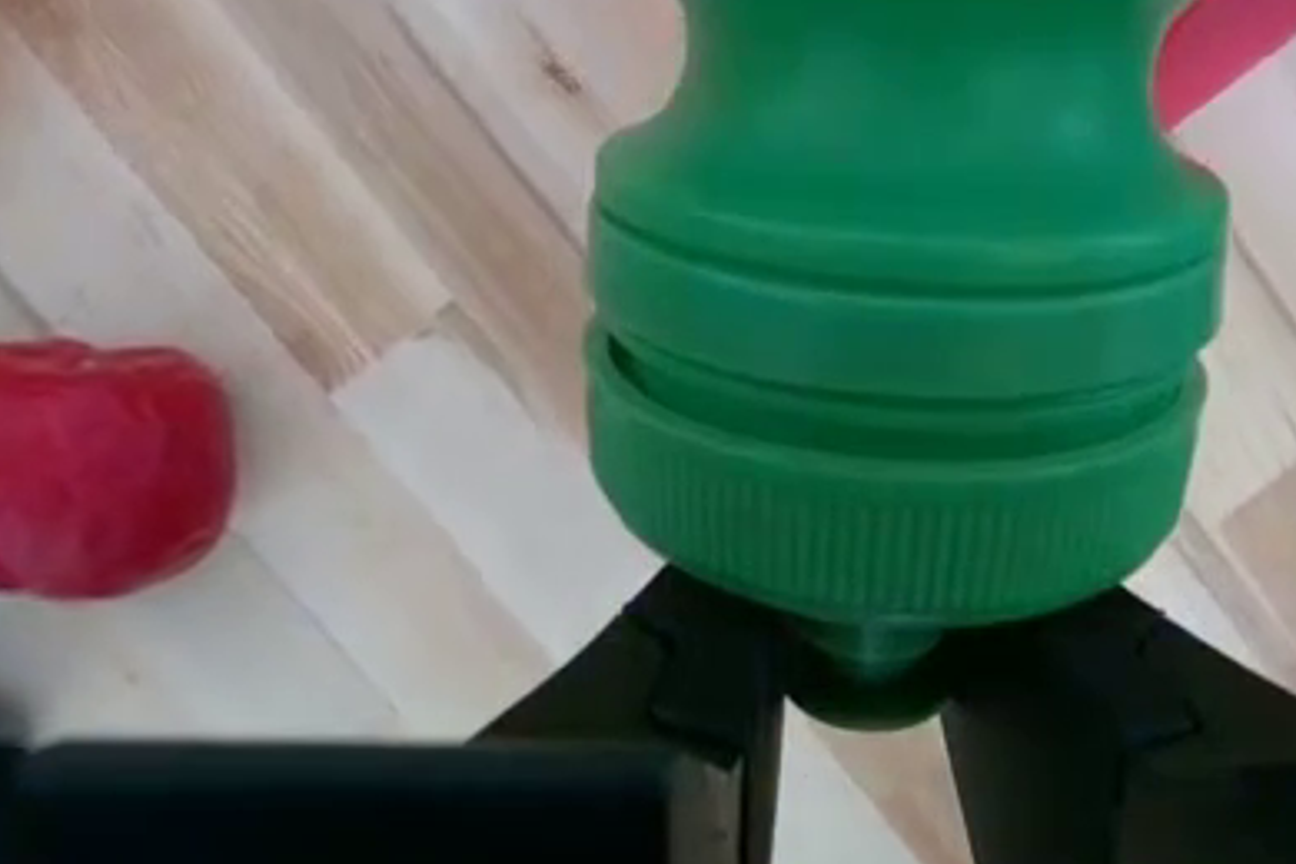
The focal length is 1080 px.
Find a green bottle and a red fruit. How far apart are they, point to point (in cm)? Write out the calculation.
Green bottle: at (912, 230), depth ≈ 7.1 cm
Red fruit: at (78, 470), depth ≈ 23.1 cm
Offset in the image plane ≈ 16.0 cm
Depth offset = 23.1 - 7.1 = 16.0 cm
Total distance = sqrt(offset in the image plane^2 + depth offset^2) = sqrt(16.0^2 + 16.0^2) = 22.6 cm
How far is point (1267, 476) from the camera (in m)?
0.318
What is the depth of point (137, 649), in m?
0.294
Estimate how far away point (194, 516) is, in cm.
25.0
